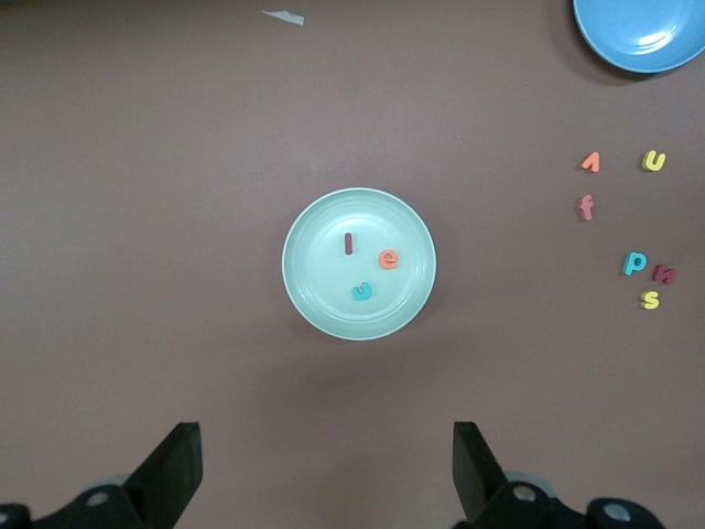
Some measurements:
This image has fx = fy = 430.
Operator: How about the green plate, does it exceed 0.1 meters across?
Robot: Yep.
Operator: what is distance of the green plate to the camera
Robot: Its depth is about 0.565 meters.
